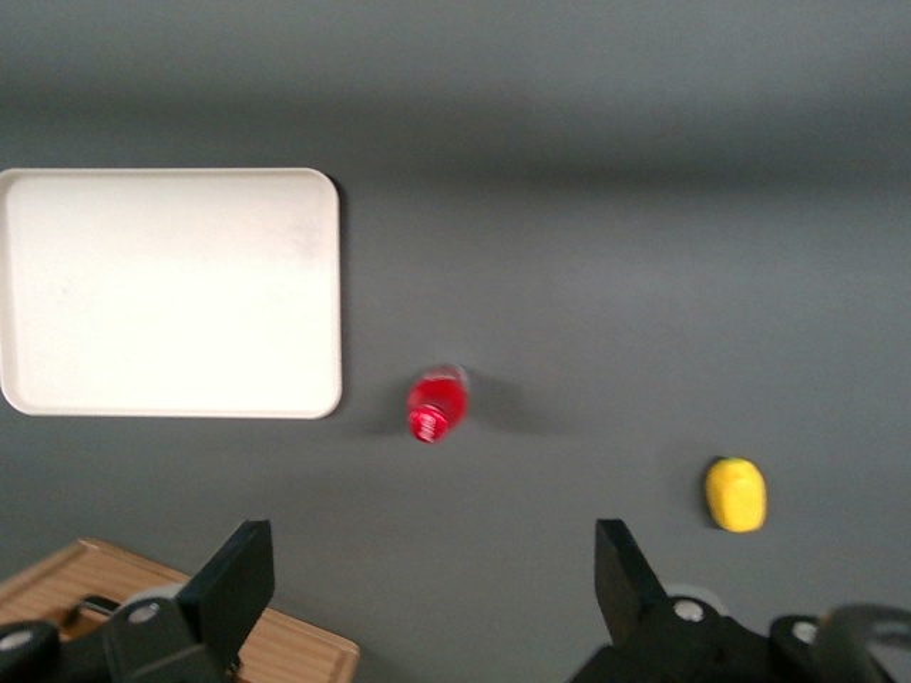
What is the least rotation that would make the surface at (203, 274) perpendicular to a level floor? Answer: 90°
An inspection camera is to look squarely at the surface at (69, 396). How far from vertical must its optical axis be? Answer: 0°
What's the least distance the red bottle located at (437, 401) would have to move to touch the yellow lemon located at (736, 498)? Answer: 27.4 cm
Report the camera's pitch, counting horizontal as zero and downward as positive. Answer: 85°
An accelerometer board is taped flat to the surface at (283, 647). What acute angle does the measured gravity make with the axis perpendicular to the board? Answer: 87°
